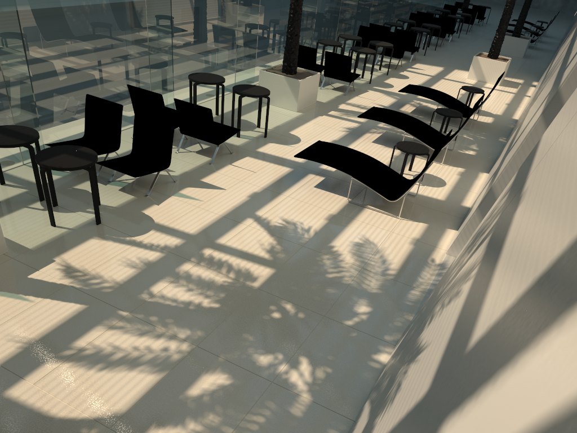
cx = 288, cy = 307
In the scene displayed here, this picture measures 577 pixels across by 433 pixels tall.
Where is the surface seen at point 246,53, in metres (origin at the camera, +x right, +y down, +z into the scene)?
(-0.91, -5.54, 10.70)

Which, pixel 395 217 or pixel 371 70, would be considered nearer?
pixel 395 217

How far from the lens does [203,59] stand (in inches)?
389

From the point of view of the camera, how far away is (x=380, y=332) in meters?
5.11

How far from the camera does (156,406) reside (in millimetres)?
4034

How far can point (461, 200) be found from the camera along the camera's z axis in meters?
7.97

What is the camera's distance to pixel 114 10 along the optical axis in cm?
758

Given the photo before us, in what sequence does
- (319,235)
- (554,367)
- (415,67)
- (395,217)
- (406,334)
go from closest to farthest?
1. (554,367)
2. (406,334)
3. (319,235)
4. (395,217)
5. (415,67)

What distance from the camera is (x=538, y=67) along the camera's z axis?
59.5 feet

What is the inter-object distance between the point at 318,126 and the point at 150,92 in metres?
3.62

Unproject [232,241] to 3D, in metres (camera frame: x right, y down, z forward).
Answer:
(-0.71, -0.84, 6.19)

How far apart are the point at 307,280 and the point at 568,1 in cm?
4394

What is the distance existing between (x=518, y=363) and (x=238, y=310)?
4209 mm

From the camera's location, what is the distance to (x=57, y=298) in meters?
4.95

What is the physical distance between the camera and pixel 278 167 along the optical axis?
8.16 meters

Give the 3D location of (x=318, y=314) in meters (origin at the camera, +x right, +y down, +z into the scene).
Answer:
(0.32, 0.07, 5.23)

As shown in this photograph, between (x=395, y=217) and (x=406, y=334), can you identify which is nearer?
(x=406, y=334)

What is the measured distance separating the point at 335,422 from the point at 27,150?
5.93 metres

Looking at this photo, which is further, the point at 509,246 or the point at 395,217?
the point at 395,217

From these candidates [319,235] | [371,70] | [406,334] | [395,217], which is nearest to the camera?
[406,334]

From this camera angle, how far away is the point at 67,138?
7.70 metres

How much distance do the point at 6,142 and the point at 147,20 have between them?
382 centimetres

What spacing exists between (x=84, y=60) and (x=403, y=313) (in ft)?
20.1
